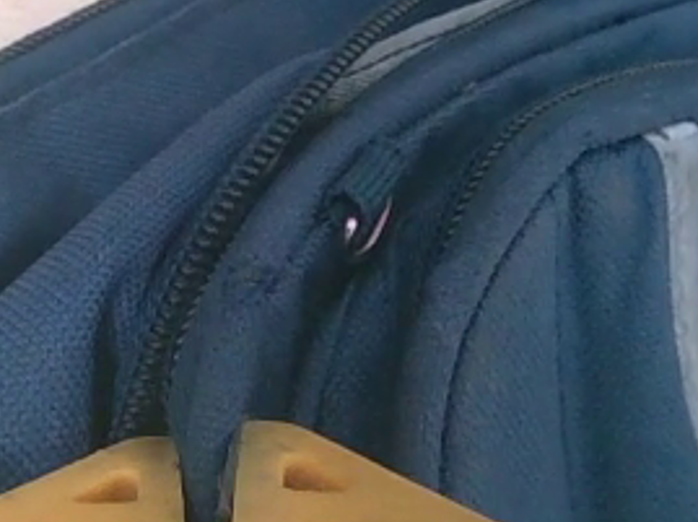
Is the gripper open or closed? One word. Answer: Open
quick q: point [408, 460] farther from cam than point [572, 40]? (yes/no) Answer: No.
How far off is point [141, 240] from whoever took this picture? Answer: About 11.2 centimeters.
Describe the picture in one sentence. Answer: A close-up of a blue fabric bag with dark zips, grey trim and a small metal ring on a fabric loop, with two yellowish gripper fingers at the bottom edge.
Tell me if the spot seen at [234, 193] is beyond 20 centimeters from the camera. (yes/no) Answer: No.
From the camera's point of view, which is nearer: point [260, 341] or point [631, 494]? Answer: Point [260, 341].
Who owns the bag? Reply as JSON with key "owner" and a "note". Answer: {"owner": null, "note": "The photo can't show who owns the bag."}
